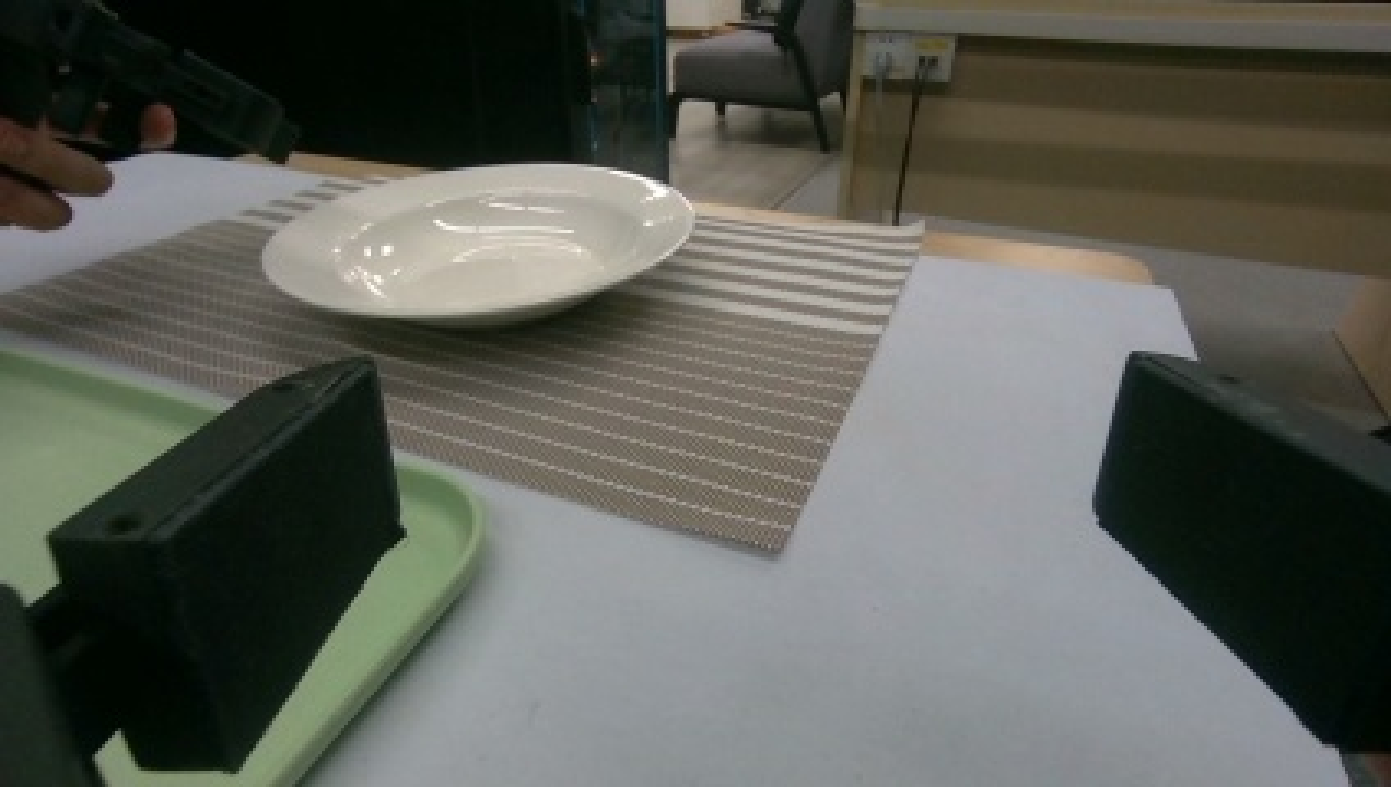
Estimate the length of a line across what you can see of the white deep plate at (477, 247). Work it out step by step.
Actual span ≈ 19.9 cm
Opposite edges: (267, 268), (695, 225)
Span in the image = √((695 − 267)² + (268 − 225)²) = 430 px
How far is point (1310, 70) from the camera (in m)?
1.170
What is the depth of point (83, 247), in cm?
43.9
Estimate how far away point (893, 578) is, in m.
0.210
